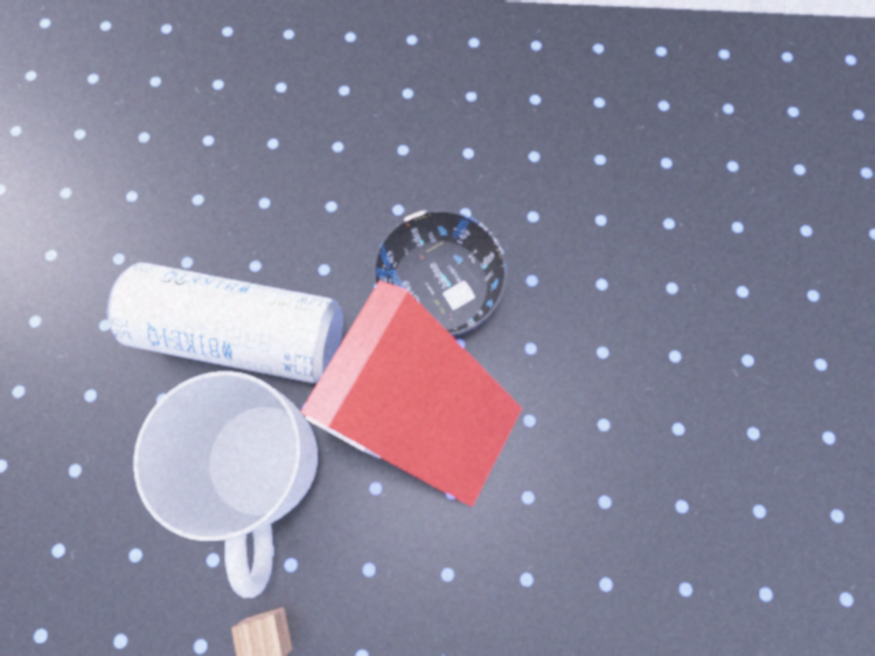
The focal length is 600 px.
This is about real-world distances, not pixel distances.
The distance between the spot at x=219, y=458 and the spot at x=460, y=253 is 8.2 inches.
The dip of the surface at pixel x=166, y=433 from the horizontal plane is 88°.
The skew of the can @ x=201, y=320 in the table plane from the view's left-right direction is 11°.
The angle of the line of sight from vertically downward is 15°.
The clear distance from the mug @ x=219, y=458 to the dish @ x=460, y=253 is 3.2 inches.
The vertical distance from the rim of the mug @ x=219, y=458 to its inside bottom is 3.1 inches.
